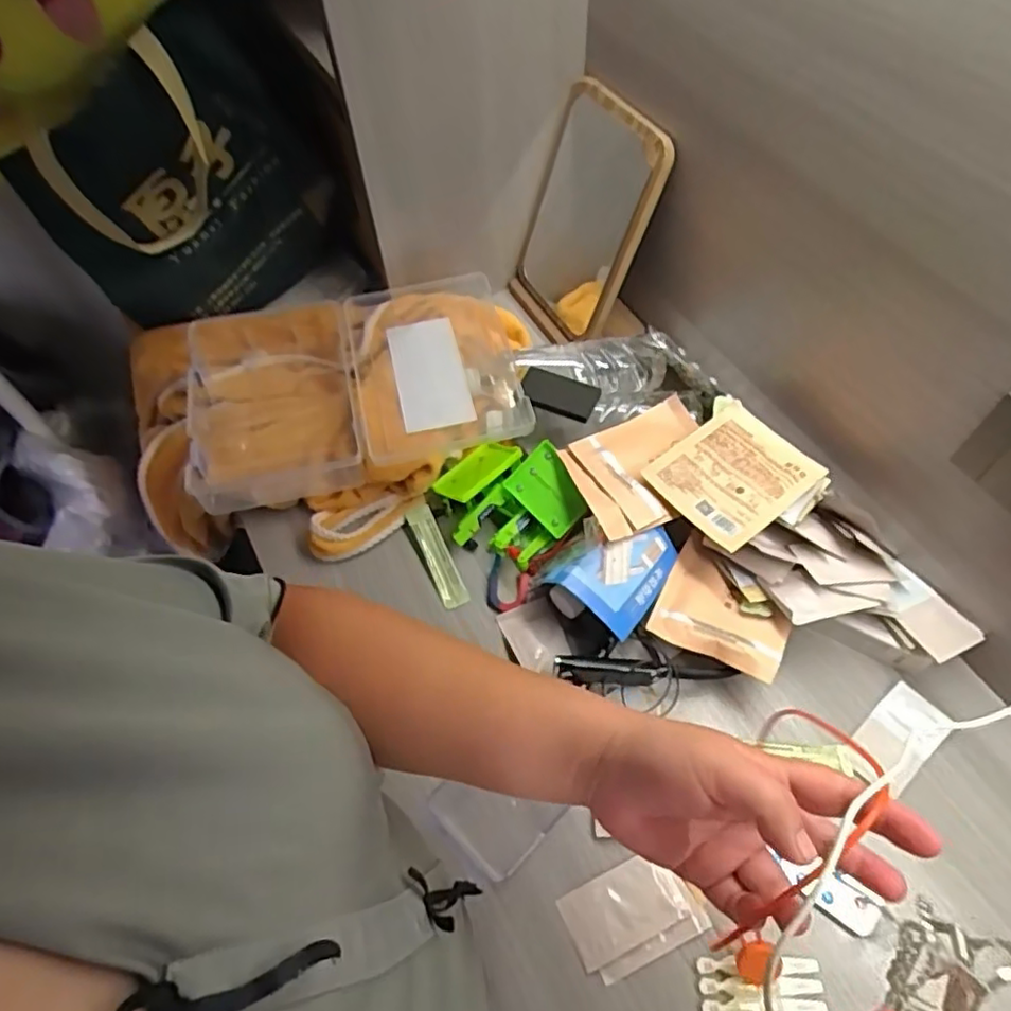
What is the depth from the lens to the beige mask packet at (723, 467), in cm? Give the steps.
Opposite edges: (682, 516), (781, 436)
True span parallel to the image plane ≈ 11.2 cm
Span in the image = √((781 − 682)² + (516 − 436)²) = 127 px
Focal length ≈ 680 px
Distance from the camera = focal length × true span ÷ span in the image = 680 × 11.2 ÷ 127 = 60.0 cm
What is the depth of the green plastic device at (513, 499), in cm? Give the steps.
Opposite edges: (456, 545), (560, 458)
True span parallel to the image plane ≈ 13.0 cm
Span in the image = √((560 − 456)² + (545 − 458)²) = 136 px
Distance from the camera = focal length × true span ÷ span in the image = 680 × 13.0 ÷ 136 = 65.0 cm
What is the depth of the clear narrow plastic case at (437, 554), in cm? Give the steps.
Opposite edges: (414, 506), (459, 607)
True span parallel to the image plane ≈ 10.7 cm
Span in the image = √((459 − 414)² + (607 − 506)²) = 111 px
Distance from the camera = focal length × true span ÷ span in the image = 680 × 10.7 ÷ 111 = 65.5 cm
